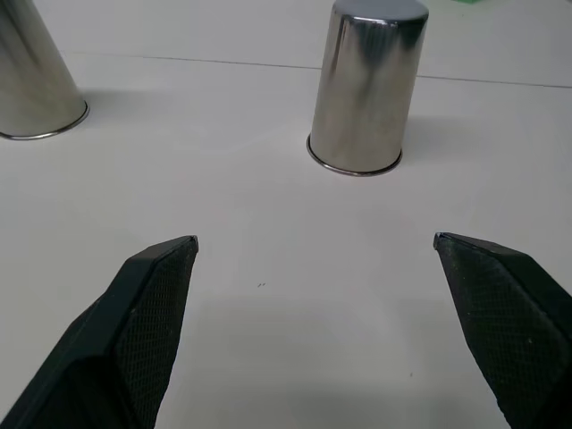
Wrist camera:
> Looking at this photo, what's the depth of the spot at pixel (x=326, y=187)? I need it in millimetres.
Measured from the camera, the spot at pixel (x=326, y=187) is 193 mm away.
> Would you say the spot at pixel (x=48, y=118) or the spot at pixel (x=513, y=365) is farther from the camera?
Between the spot at pixel (x=513, y=365) and the spot at pixel (x=48, y=118), the one that lies farther from the camera is the spot at pixel (x=48, y=118).
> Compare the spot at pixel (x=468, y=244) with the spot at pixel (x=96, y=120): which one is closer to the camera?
Checking the spot at pixel (x=468, y=244) against the spot at pixel (x=96, y=120), the one with less depth is the spot at pixel (x=468, y=244).
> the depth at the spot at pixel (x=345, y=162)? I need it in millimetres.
The camera sees the spot at pixel (x=345, y=162) at a depth of 198 mm.
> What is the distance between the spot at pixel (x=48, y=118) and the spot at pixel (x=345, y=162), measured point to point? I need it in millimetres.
A string stretched from the spot at pixel (x=48, y=118) to the spot at pixel (x=345, y=162) would measure 181 mm.
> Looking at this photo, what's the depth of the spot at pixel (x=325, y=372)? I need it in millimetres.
The distance between the lens and the spot at pixel (x=325, y=372) is 112 mm.
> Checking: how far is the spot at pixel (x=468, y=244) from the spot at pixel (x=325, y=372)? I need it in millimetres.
Taking depth into account, the spot at pixel (x=468, y=244) and the spot at pixel (x=325, y=372) are 59 mm apart.
